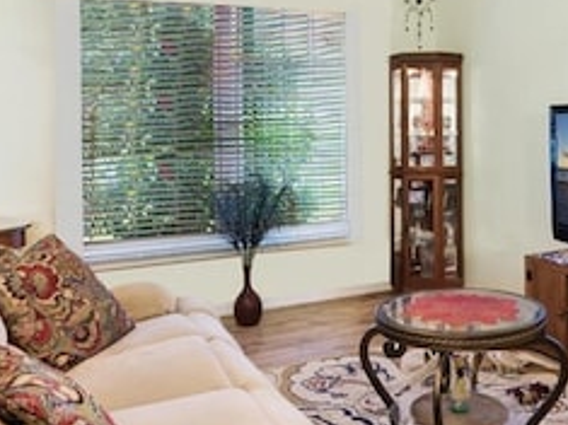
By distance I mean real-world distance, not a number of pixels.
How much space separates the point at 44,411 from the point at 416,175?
11.2 ft

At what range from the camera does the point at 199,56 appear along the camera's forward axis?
165 inches

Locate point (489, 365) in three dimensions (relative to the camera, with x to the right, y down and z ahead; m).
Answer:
(1.05, 0.76, 3.07)

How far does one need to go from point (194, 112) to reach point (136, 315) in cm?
175

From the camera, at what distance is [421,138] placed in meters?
4.38

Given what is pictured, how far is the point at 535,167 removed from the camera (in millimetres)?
3616

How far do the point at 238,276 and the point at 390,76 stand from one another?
1.75 m

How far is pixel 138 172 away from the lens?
13.8 ft

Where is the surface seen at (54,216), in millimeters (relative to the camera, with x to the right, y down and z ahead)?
(-1254, -20, 4014)

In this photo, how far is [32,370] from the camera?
1372 mm

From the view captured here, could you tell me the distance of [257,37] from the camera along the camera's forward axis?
427 cm

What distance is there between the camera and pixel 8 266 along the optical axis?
7.78 ft

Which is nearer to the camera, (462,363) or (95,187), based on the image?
(462,363)

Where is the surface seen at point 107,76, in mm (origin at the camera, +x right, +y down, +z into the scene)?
(-1024, -868, 4069)

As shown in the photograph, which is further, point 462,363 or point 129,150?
point 129,150

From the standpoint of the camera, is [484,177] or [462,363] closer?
[462,363]

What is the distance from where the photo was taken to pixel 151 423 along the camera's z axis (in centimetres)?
182

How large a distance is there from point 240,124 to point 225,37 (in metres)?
0.59

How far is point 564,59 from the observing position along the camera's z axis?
130 inches

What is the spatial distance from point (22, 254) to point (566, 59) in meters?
2.84

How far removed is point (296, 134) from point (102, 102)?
1233 mm
